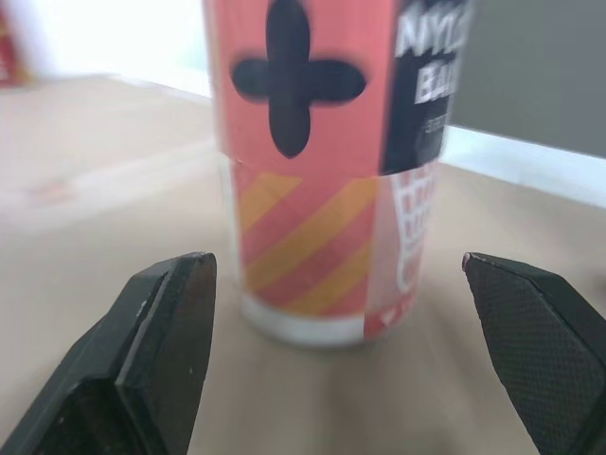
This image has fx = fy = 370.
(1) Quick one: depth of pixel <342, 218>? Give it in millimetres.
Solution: 95
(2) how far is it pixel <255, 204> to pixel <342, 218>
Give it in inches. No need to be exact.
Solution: 1
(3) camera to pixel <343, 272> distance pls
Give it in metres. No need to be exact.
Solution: 0.10
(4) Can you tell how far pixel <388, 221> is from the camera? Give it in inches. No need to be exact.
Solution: 4
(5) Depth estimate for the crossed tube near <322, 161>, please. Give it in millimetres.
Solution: 88
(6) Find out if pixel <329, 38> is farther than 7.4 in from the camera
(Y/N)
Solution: N
